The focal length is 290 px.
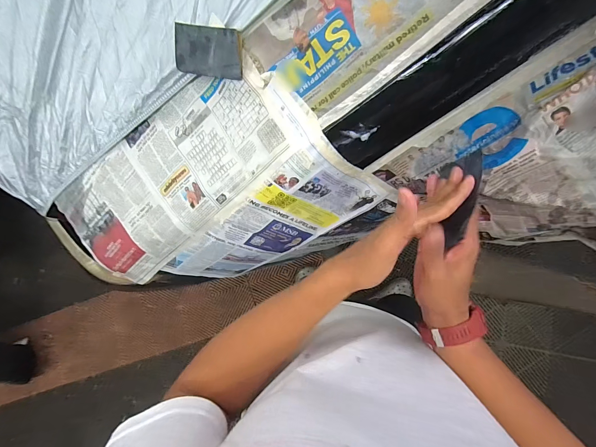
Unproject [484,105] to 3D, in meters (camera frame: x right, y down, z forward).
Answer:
(0.256, -0.162, 0.397)

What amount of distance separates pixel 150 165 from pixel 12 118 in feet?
1.659

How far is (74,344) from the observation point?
1588 millimetres

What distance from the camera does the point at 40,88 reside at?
0.676m

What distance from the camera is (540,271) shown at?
4.444ft

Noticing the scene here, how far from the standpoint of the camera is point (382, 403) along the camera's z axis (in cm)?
27.7

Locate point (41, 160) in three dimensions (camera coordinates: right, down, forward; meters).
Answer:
(-0.638, -0.157, 0.714)

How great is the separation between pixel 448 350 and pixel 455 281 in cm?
9.2

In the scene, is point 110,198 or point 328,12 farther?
point 110,198

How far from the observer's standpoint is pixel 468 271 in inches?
13.02

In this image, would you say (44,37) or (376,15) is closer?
(376,15)

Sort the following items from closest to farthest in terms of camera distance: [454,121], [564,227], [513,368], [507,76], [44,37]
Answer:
[507,76], [454,121], [564,227], [44,37], [513,368]

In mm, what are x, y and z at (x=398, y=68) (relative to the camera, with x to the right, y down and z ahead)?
(130, -201, 375)

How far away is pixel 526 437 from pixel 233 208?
0.508m

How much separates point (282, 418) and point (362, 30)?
0.449 m

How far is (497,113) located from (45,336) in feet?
7.239

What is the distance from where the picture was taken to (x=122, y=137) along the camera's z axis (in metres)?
0.597

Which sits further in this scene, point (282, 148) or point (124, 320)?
point (124, 320)

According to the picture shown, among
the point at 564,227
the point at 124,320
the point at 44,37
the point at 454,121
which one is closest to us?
the point at 454,121

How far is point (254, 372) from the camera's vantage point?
33.6 cm

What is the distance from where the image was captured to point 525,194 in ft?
1.448

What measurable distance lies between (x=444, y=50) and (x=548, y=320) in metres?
1.491

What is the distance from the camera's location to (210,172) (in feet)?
1.789
